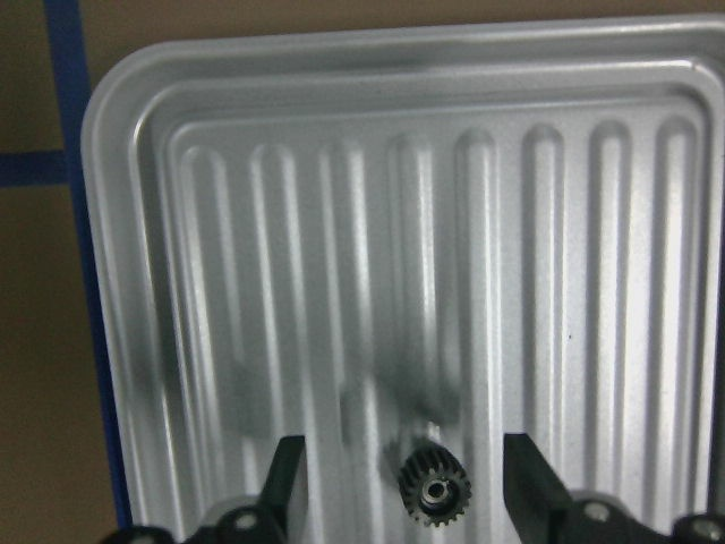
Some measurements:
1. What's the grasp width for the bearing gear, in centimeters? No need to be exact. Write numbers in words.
two centimetres
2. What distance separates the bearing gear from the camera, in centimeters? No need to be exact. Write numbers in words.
seventeen centimetres
